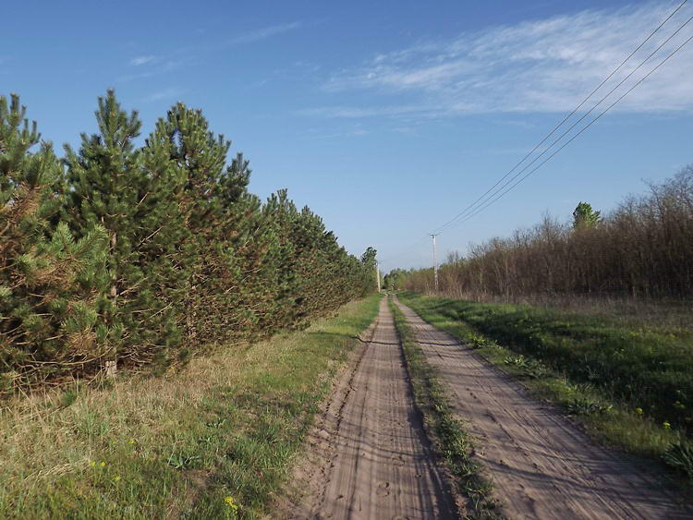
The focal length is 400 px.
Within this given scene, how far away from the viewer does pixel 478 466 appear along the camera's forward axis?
4379 millimetres

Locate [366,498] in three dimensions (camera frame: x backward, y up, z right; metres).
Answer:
(-3.90, -2.34, 0.20)

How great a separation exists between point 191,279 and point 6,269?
4952mm

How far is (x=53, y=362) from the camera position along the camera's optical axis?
5211 mm

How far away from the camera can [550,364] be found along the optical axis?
977cm

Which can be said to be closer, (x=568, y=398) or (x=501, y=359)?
(x=568, y=398)

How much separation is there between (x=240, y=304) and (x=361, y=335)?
7604 millimetres

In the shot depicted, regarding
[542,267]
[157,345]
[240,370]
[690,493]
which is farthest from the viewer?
[542,267]

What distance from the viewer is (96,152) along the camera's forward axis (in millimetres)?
6562

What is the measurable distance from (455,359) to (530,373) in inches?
106

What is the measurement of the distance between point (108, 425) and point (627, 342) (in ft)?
33.3

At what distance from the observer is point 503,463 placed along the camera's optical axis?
450 cm

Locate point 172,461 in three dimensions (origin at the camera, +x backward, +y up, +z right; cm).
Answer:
(-435, -221, -191)

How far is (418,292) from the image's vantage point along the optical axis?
2990 inches

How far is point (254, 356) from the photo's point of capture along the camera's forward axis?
1103cm

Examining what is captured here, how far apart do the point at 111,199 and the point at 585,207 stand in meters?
53.1

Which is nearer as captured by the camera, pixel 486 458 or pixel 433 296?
pixel 486 458

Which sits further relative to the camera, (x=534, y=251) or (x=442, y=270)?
(x=442, y=270)

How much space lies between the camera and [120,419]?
5.18m

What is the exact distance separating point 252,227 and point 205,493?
916cm

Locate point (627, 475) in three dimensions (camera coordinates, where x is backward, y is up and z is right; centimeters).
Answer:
(-412, -224, 292)

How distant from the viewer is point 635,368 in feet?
25.1

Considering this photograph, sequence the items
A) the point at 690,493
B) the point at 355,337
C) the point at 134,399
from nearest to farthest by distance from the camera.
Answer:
the point at 690,493 < the point at 134,399 < the point at 355,337
